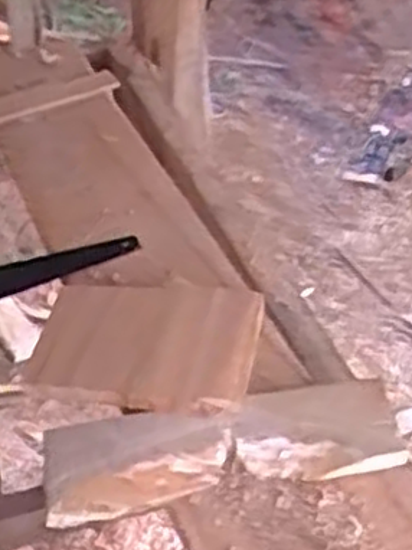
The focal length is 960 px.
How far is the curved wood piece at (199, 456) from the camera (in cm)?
79.2
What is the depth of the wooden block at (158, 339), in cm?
86.9
